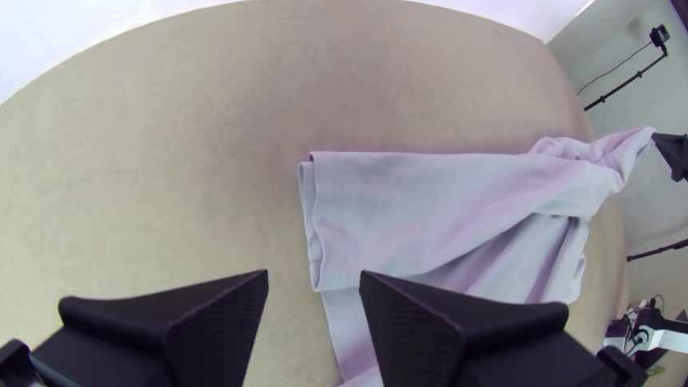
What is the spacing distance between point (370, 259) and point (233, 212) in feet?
0.298

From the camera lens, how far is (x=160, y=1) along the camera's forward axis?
0.544 feet

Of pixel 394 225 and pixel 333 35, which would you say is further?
pixel 333 35

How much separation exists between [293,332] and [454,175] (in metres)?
0.169

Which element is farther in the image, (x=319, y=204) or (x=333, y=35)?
(x=333, y=35)

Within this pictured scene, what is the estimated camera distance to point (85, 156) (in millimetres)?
127

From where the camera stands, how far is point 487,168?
0.732 ft

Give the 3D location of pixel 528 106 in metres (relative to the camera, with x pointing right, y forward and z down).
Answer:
(0.270, 0.318, -0.127)

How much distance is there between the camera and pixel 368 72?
22.3cm

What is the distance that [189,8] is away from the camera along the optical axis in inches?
7.36

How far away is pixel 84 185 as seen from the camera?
12.3cm

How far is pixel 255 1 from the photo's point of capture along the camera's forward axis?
21.2 cm

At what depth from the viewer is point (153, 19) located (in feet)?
0.565

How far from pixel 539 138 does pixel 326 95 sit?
11.97 inches

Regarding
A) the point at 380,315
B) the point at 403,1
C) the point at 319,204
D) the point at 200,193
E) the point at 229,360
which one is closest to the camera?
the point at 229,360

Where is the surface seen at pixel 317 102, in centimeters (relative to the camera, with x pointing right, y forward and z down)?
(-1.8, 19.7, -6.8)

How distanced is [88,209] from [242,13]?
210 mm

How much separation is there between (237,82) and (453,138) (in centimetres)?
18.8

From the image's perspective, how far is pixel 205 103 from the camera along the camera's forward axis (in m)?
0.168

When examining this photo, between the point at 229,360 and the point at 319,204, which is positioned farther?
the point at 319,204

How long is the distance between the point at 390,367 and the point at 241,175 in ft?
0.450

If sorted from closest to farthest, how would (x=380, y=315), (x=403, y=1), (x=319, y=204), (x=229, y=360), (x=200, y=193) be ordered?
(x=229, y=360)
(x=380, y=315)
(x=200, y=193)
(x=319, y=204)
(x=403, y=1)

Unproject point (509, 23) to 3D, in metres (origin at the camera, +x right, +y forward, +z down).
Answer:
(0.366, 0.425, -0.364)
